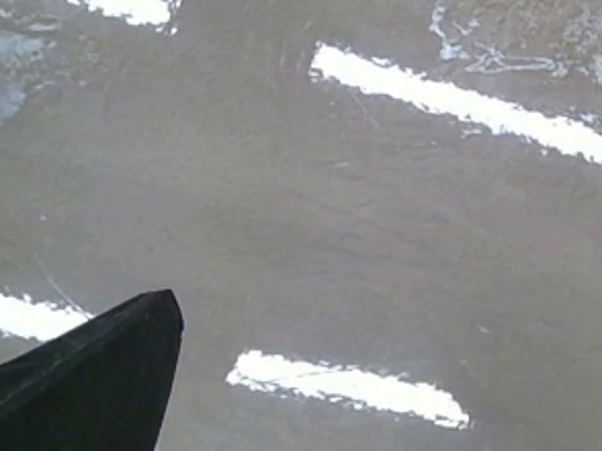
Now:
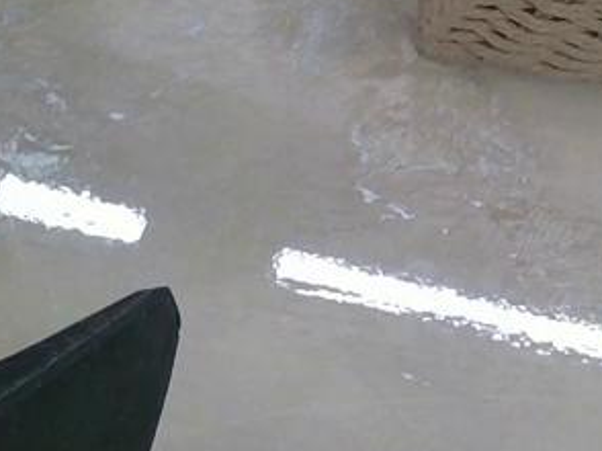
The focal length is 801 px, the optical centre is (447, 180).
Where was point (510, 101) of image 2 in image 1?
out of view
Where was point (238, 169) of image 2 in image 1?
[282, 63]
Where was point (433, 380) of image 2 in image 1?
[513, 334]
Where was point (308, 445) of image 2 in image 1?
[360, 408]
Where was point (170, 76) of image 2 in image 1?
out of view
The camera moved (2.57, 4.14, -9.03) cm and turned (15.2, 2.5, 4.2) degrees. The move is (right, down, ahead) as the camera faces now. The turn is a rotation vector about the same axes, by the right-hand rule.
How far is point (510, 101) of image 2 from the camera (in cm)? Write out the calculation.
In image 1: out of view, so can't triangulate
Depth ≈ 40.3 cm
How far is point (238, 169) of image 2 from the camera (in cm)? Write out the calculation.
In image 1: (282, 63)
Lens distortion: small
With the camera's turn undone = (282, 63) rotated by (-15.2, -2.5, -4.2) degrees = (245, 290)
Shift in y = 290 − 169 = 121 px
Pixels from centre = 290 − 180 = 110 px
Depth = (focal length × move down − pixels from centre × move ahead) / shift = (801 × 4.14 − 110 × (-9.03)) / 121 = (3316.14 − (-993.3)) / 121 = 4309.44 / 121 = 35.6 cm
